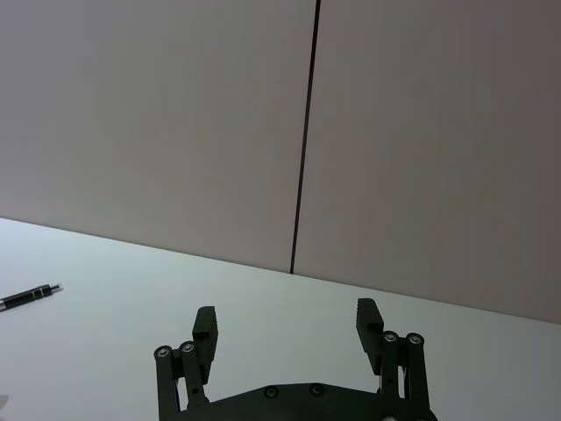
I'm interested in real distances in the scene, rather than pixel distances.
what is distance between the point at (222,93) and the point at (295,53)
9.2 centimeters

between the point at (362,188) and the point at (80,162) which is further from camera
the point at (80,162)

is the point at (222,93) behind the point at (110,373) depth-wise
yes

